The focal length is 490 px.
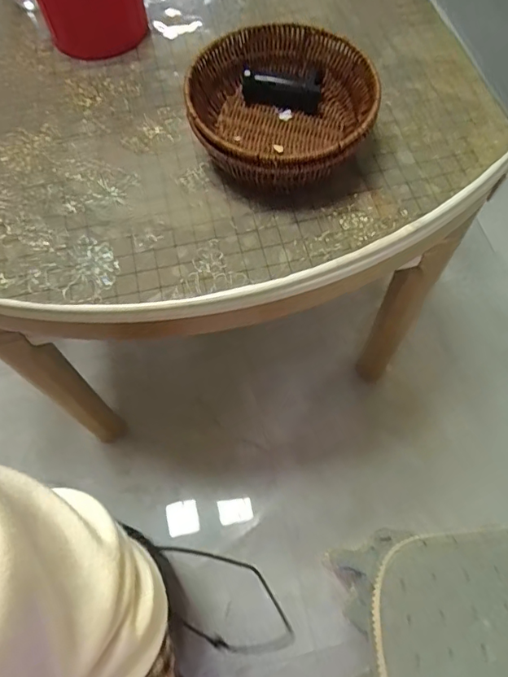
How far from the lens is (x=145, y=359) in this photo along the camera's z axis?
135.2 centimetres

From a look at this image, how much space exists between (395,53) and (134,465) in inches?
41.12

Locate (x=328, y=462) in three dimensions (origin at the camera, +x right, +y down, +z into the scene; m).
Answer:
(0.192, 0.320, 1.270)

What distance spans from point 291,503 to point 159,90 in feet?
3.156

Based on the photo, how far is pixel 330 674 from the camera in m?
1.020

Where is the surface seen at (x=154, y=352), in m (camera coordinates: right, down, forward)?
(-0.273, 0.039, 1.349)

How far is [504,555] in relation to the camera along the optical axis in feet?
2.314

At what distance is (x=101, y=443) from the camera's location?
1.239 metres

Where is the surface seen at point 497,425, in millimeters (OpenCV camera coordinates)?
(625, 225, 1266)

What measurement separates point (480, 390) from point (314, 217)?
3.039 ft

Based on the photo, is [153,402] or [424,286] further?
[153,402]

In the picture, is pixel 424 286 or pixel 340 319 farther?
pixel 340 319

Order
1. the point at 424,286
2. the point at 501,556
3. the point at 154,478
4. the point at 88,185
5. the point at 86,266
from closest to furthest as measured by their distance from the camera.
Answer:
1. the point at 86,266
2. the point at 88,185
3. the point at 501,556
4. the point at 424,286
5. the point at 154,478

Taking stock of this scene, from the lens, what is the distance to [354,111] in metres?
0.610

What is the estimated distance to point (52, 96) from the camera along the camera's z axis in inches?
27.84

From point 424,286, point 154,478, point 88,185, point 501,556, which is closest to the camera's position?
point 88,185

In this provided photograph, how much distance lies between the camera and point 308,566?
107.7 cm

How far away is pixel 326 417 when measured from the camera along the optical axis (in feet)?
4.303

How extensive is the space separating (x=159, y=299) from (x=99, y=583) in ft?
1.157

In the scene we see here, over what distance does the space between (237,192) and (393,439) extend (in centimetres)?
89.3

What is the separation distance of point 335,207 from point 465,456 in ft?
2.947

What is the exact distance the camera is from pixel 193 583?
111.7 centimetres

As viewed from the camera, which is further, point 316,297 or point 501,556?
point 501,556
